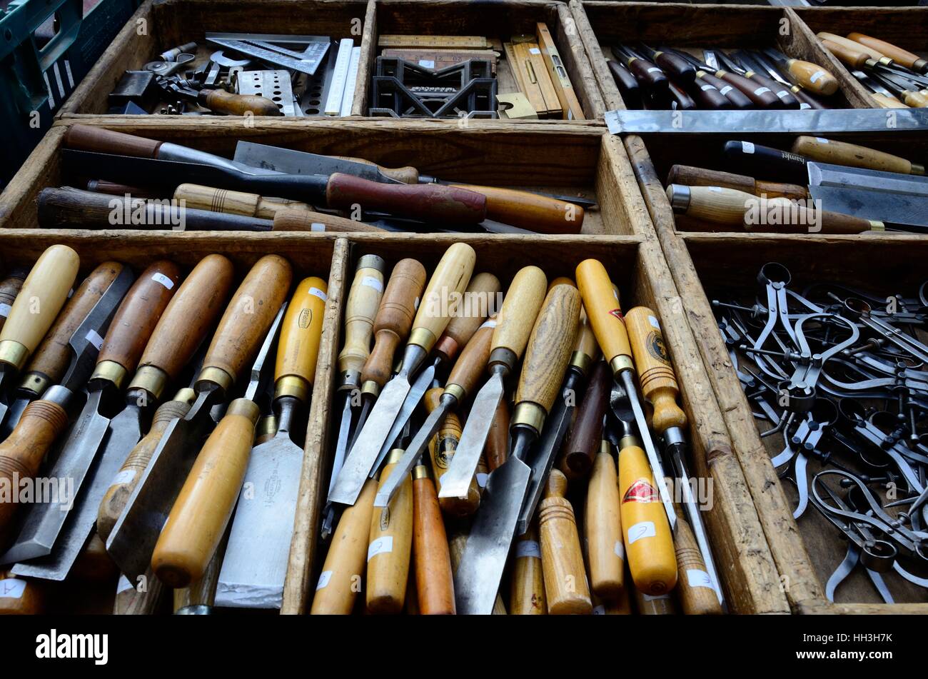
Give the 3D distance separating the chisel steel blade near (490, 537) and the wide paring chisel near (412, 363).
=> About 6.1 inches.
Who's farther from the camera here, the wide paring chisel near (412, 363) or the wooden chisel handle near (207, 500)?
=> The wide paring chisel.
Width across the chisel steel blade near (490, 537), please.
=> About 1.0 inches.
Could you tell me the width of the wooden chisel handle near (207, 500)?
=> About 1.3 inches.
